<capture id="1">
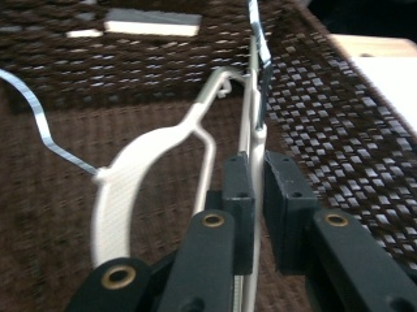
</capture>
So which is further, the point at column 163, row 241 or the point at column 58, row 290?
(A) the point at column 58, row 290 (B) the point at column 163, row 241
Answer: B
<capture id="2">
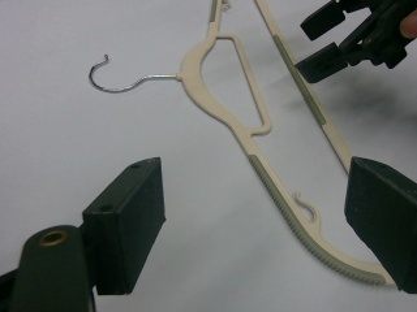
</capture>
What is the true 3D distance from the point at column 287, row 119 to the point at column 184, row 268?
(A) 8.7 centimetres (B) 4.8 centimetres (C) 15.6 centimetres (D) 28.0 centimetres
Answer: C
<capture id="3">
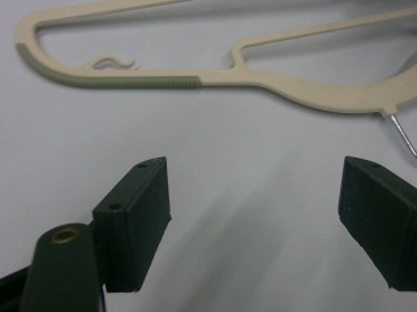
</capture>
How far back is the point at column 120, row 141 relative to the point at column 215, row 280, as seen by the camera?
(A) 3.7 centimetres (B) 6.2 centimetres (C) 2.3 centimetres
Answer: A
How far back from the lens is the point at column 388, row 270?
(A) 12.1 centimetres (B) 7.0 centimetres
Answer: B
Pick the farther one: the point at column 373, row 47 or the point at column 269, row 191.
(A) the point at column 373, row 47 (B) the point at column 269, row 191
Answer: A
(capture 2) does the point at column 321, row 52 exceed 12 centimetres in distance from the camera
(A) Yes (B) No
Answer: A
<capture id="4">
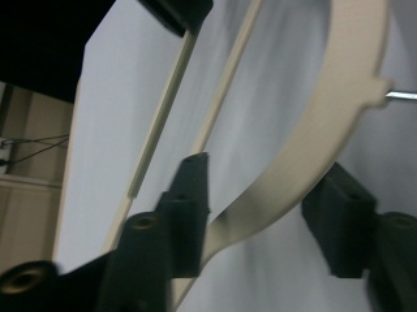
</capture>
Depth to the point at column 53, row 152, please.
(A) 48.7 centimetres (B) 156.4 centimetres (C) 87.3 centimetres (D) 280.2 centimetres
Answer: B
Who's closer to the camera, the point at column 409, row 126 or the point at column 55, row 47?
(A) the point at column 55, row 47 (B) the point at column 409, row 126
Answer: B
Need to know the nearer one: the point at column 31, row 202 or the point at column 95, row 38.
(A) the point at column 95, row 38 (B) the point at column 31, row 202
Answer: A
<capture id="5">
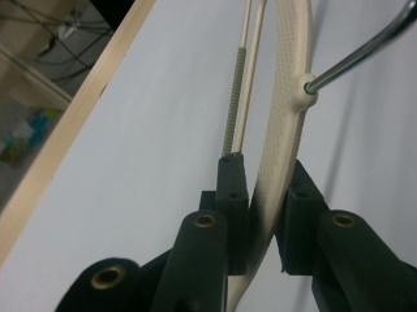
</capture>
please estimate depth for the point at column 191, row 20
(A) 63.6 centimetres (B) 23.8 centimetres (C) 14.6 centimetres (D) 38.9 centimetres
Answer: D
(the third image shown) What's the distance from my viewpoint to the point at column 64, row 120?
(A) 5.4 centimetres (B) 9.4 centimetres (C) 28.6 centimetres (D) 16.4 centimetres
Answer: D
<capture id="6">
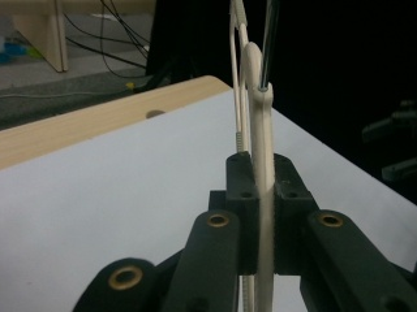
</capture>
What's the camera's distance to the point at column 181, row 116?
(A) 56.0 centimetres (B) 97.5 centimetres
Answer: A
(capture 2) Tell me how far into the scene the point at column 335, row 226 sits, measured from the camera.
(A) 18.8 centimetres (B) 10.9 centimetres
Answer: A
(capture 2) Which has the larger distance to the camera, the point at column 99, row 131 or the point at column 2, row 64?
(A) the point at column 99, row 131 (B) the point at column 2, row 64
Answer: B
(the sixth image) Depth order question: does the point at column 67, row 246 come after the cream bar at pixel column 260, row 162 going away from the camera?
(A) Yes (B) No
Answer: A
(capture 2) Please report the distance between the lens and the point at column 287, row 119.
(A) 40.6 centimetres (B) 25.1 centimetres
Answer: B
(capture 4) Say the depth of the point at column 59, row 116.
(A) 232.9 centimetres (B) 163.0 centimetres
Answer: B
